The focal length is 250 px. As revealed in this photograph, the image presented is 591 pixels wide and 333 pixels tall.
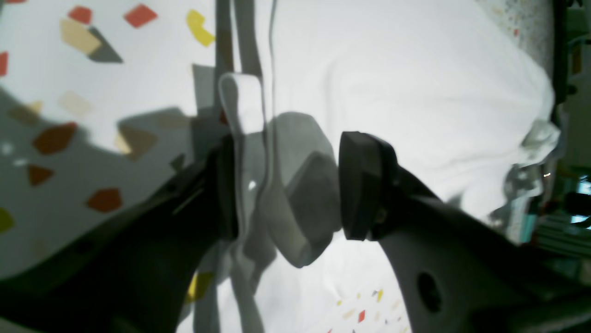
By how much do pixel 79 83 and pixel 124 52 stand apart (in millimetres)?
16

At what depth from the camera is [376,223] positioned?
8.5 centimetres

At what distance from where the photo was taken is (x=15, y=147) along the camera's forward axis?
6.8 centimetres

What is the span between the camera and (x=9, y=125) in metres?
0.067

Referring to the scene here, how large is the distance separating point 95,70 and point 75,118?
0.052 feet

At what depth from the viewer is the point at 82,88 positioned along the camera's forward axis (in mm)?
76

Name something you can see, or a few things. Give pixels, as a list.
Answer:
- T-shirt (392, 93)

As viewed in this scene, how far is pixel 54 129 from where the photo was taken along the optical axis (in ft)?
0.240

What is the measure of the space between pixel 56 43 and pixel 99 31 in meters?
0.012

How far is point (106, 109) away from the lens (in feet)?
0.262

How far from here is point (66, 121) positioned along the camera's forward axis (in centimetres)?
7.4

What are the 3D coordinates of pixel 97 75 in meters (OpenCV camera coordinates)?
(-0.063, -0.029, 0.077)

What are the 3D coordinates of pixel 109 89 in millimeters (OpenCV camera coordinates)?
(-61, -26, 80)

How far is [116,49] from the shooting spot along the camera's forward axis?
0.259 ft
